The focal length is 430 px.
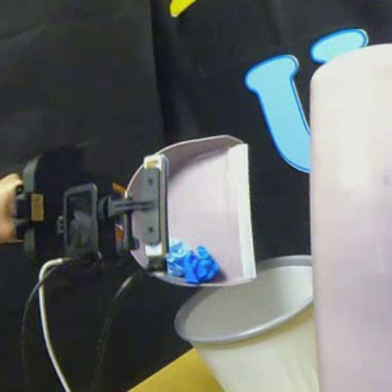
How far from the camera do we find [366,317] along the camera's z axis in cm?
7.6

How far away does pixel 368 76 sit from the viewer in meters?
0.08

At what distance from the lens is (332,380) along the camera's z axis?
0.08 m

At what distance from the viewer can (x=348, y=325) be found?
79 millimetres

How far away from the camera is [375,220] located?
0.08m

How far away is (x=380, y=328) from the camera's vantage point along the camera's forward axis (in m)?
0.07

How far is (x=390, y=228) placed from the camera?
0.07 metres

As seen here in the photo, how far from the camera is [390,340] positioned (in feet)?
0.24

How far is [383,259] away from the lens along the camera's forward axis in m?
0.07
